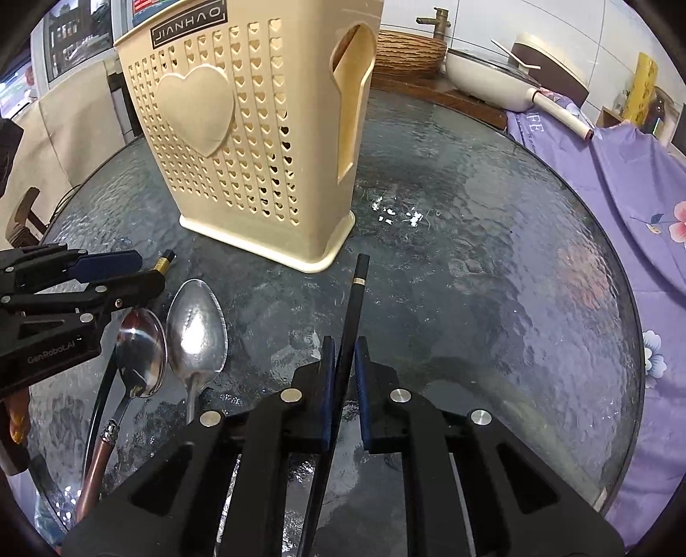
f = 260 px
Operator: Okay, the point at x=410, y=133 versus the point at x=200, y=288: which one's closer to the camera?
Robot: point at x=200, y=288
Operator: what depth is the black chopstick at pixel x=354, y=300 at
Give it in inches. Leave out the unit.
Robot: 5.5
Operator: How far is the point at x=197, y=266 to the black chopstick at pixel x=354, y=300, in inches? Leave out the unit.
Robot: 4.3
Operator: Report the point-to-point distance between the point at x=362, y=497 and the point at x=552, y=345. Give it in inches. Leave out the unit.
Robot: 6.1
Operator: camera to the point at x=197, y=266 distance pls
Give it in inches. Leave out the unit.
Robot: 6.3
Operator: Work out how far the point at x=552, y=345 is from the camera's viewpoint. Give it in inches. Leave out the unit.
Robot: 5.4
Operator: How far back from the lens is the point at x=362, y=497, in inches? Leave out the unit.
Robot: 3.5
